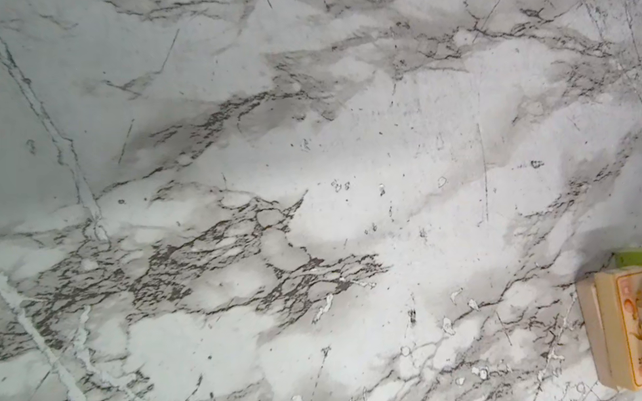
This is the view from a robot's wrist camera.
Could you estimate how far the spot at 386,201 is from the camera (cm)? Number only. Answer: 23.8
Tell me the distance between the camera and the spot at 220,198. Measure in cm. Number only. Answer: 22.9
Identify whichever of the spot at 34,362 and the spot at 420,90 lies farther from the camera. Answer: spot at 420,90
For the log: distance between the spot at 237,258 and the spot at 34,362 (cm)? Number only. Answer: 9.2
Checking: how far is the spot at 119,240 from my camera right now (cm)? Number only. Answer: 22.2
Report the point-to-point distance between the spot at 414,152 and the spot at 386,201. Measure in cm. Number only. Answer: 3.1
Tell me the distance between the spot at 220,198 and the spot at 119,240. Measure in cm. Number only. Answer: 4.8
